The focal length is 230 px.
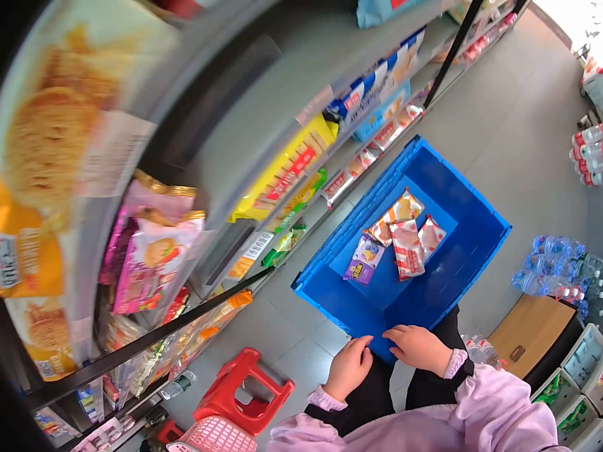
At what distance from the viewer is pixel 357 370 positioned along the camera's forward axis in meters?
0.338

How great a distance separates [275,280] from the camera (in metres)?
1.025

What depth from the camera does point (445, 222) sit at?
0.841 m

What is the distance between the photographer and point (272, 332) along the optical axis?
3.414 ft

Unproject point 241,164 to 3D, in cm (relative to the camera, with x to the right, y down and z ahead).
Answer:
(-6.8, -6.8, 24.8)

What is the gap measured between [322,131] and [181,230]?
251 millimetres

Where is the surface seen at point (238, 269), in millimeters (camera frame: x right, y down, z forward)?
(-180, 124, 639)

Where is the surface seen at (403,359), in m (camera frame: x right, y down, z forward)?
(0.169, 0.234, 0.325)

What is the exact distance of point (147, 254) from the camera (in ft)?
0.705

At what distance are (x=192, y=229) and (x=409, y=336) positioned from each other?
36.7 cm

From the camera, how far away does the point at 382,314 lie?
0.917 m

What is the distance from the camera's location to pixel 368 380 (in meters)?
0.529

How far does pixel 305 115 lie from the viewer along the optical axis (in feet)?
0.782

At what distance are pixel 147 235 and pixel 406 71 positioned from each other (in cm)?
49.5

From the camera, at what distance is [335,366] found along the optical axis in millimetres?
347
